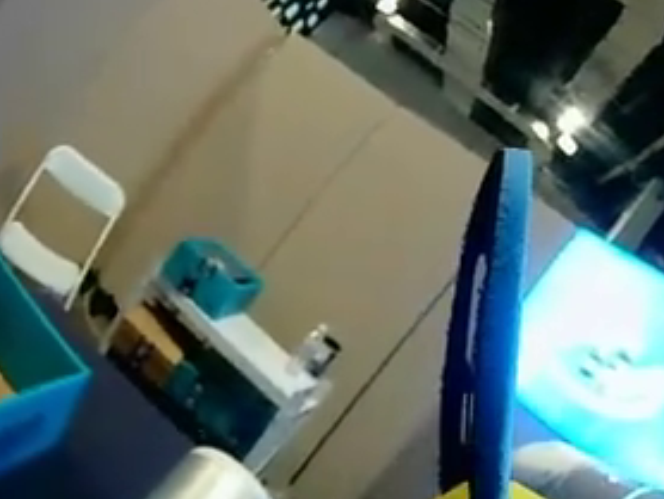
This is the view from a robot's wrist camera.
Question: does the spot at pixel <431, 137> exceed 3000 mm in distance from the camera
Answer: No

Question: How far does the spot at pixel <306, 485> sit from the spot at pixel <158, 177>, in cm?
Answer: About 167.5 cm apart.

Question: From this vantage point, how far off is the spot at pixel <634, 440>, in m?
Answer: Looks like 1.213 m.

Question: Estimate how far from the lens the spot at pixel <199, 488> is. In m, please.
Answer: Roughly 0.373 m.

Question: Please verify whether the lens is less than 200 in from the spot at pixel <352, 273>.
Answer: Yes

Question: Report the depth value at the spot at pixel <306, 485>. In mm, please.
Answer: Estimated at 2089 mm.

